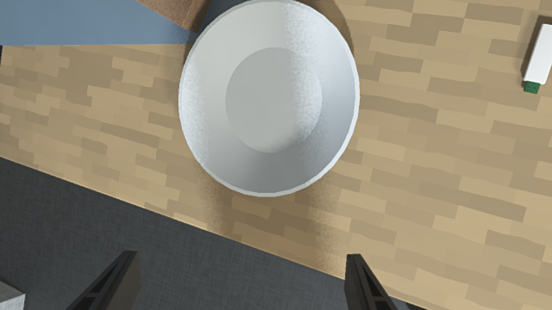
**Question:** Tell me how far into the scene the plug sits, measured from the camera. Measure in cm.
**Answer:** Approx. 27.8 centimeters.

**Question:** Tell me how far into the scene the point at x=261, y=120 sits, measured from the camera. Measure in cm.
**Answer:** Approx. 35.5 centimeters.

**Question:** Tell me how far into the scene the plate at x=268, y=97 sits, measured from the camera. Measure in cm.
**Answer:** Approx. 35.2 centimeters.

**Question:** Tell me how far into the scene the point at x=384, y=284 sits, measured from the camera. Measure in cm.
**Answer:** Approx. 32.7 centimeters.

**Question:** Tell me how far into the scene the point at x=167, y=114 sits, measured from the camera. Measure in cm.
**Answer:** Approx. 39.6 centimeters.

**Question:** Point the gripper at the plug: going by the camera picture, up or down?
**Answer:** Up.

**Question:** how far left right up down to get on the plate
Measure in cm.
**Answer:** 0.4 centimeters right, 0.5 centimeters up.

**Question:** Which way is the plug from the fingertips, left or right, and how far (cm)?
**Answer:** 17.5 centimeters right.

